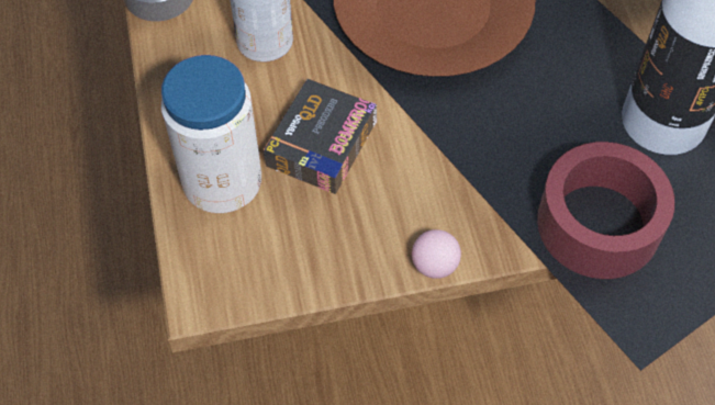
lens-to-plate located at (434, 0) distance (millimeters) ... 1034
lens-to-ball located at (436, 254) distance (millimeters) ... 857
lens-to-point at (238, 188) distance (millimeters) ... 889
